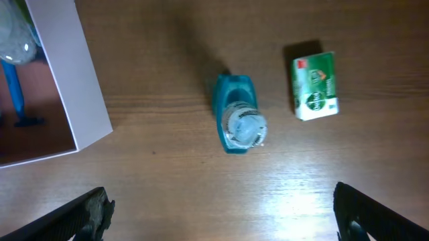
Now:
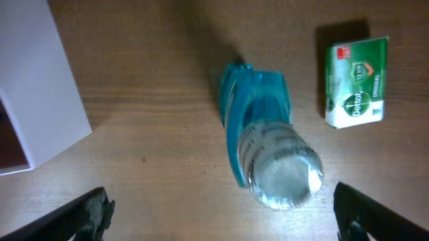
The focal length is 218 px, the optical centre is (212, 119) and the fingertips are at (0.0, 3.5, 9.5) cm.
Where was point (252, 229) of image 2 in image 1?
[244, 211]
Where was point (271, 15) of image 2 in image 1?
[249, 38]
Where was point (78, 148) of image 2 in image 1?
[101, 144]
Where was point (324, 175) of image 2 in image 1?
[300, 161]
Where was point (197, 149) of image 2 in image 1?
[196, 142]
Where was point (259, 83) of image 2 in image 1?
[233, 80]
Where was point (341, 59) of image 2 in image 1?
[300, 68]
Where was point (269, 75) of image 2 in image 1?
[241, 76]
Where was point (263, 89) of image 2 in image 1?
[236, 84]
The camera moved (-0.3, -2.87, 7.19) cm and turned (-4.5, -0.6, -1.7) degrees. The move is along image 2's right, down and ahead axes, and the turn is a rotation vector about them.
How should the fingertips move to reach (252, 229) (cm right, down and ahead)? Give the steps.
Same point in image 1: (244, 211)
Lens distortion: small
Without the rotation = (244, 211) rotated by (4.5, 0.6, 1.7) degrees = (243, 192)
Shift in y = 192 - 229 = -37 px
Pixels from centre = 192 - 119 = 73 px
Depth = (focal length * move down - pixels from centre * move ahead) / shift = (218 * (-2.87) - 73 * 7.19) / (-37) = (-625.66 - 524.87) / (-37) = -1150.53 / (-37) = 31.1 cm
Right of the camera = (x - centre x) * depth / focal length = (252 - 212) * 31.1 / 218 = 5.7 cm
Down from the camera = (y - centre y) * depth / focal length = (229 - 119) * 31.1 / 218 = 15.7 cm
Offset = (right, down, depth) - fingertips = (5.7, 15.7, 31.1) - (0.0, 3.5, 9.5) = (5.7, 12.2, 21.6) cm
Between the fingers? no
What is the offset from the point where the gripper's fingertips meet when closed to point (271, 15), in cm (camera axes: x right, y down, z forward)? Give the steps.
Same point in image 1: (249, 38)
Lens distortion: small
Without the rotation = (249, 38) rotated by (4.5, 0.6, 1.7) degrees = (255, 19)
Shift in x = 255 - 271 = -16 px
Pixels from centre = 255 - 212 = 43 px
Depth = (focal length * move right - pixels from centre * move ahead) / shift = (218 * (-0.3) - 43 * 7.19) / (-16) = (-65.4 - 309.17) / (-16) = -374.57 / (-16) = 23.4 cm
Right of the camera ~ 6.4 cm
Down from the camera ~ -11.4 cm
Offset = (right, down, depth) - fingertips = (6.4, -11.4, 23.4) - (0.0, 3.5, 9.5) = (6.4, -14.9, 13.9) cm
Between the fingers? no
